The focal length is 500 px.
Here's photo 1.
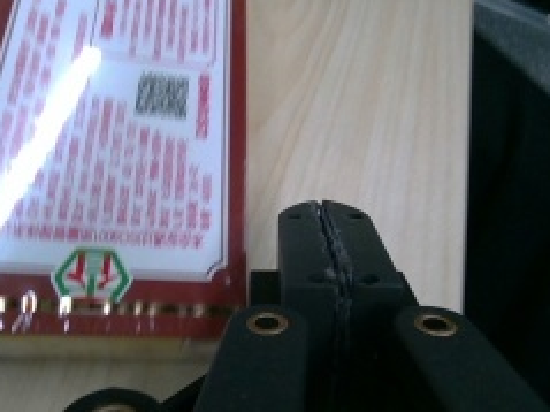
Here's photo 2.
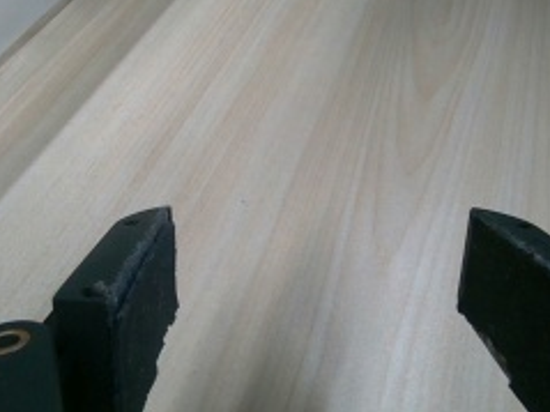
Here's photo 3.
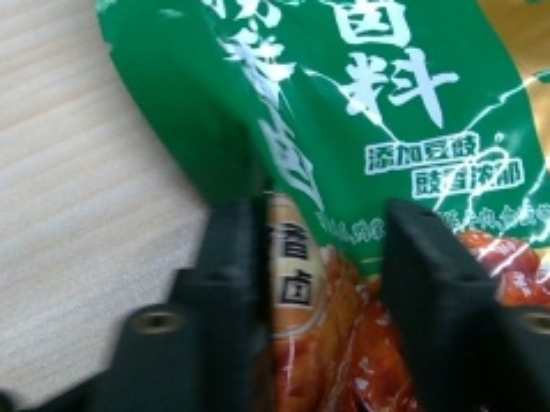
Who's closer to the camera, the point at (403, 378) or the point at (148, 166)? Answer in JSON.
{"result": "point at (403, 378)"}
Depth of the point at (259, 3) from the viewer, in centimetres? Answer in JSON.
{"result_cm": 13.7}
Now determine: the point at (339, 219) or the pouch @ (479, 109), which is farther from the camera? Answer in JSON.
{"result": "pouch @ (479, 109)"}
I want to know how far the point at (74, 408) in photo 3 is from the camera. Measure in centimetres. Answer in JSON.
{"result_cm": 6.3}
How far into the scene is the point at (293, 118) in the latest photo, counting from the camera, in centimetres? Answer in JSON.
{"result_cm": 10.5}
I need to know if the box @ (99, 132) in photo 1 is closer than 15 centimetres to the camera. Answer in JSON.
{"result": true}
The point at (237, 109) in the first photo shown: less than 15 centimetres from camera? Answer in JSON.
{"result": true}
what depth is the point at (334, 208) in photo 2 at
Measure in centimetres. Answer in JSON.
{"result_cm": 16.9}
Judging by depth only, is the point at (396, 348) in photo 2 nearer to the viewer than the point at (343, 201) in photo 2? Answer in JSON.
{"result": true}
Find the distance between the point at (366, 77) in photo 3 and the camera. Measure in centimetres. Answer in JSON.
{"result_cm": 12.8}
